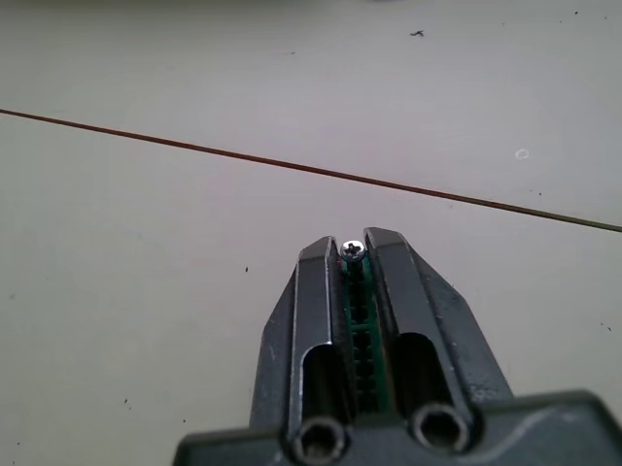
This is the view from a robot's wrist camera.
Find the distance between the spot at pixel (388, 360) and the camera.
6.3 centimeters

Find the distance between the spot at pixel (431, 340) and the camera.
6.0 centimeters

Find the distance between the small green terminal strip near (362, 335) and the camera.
8.4 centimeters

